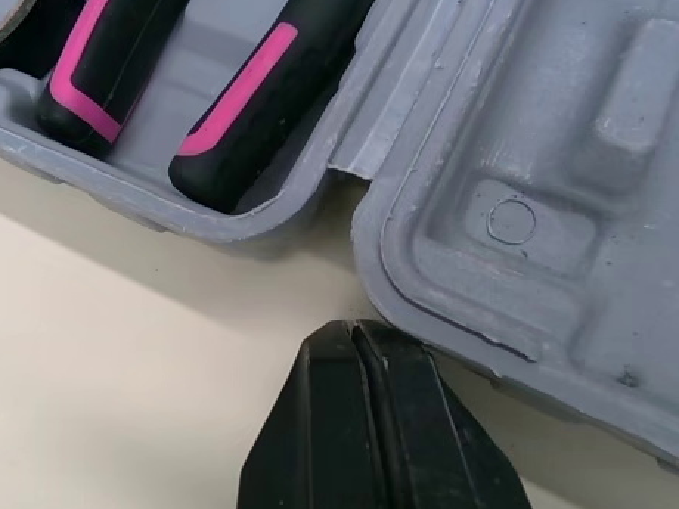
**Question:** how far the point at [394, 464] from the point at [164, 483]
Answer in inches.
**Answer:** 2.0 inches

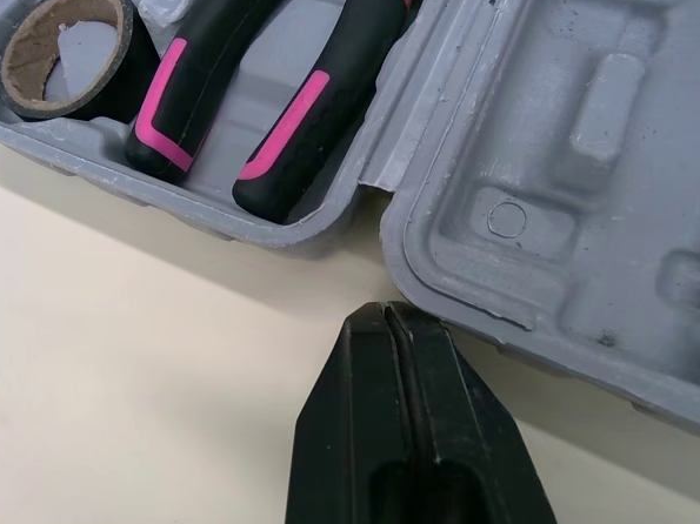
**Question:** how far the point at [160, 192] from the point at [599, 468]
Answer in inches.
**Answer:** 3.9 inches

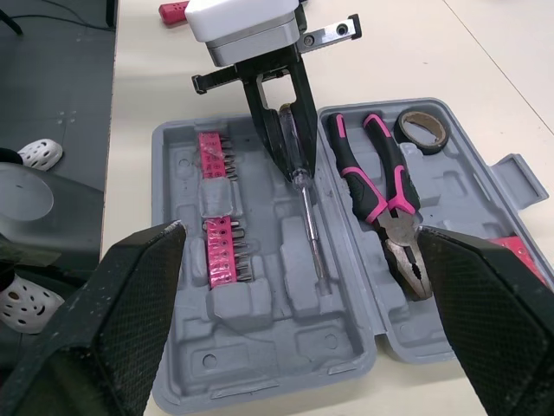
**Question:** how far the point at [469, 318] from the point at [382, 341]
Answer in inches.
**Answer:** 5.6 inches

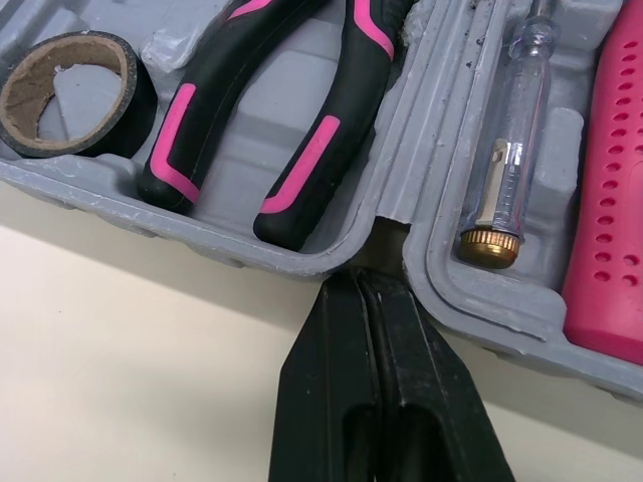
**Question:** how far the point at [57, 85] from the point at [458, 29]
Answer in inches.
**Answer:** 4.6 inches

